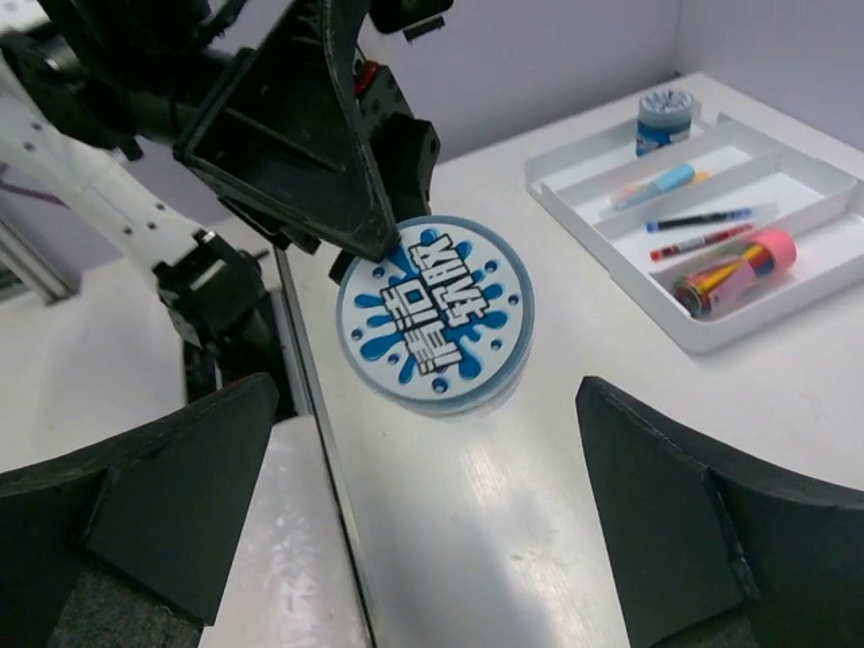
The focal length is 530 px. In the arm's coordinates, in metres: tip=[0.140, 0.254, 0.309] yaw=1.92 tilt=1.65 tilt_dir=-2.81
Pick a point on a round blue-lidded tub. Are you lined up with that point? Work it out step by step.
Round blue-lidded tub: pixel (436, 317)
Spot straight below the gripper: (434, 421)
Gap right in the picture ~ 0.004 m
Gap up in the picture ~ 0.027 m
Picture right, in the arm's axes = (cos(yaw), sin(yaw)) = (cos(1.92), sin(1.92)) = (-0.342, 0.940)
Picture up, in the arm's axes = (-sin(yaw), cos(yaw)) = (-0.940, -0.342)
Move = gap right * picture right + gap up * picture up = 0.004 * (-0.342, 0.940) + 0.027 * (-0.940, -0.342) = (-0.027, -0.005) m
New position = tip + move = (0.140, 0.254) + (-0.027, -0.005) = (0.113, 0.249) m
Length of the move = sqrt((-0.027)**2 + (-0.005)**2) = 0.027 m
Lined up (within 0.02 m)? 0.027 >= 0.02, so no
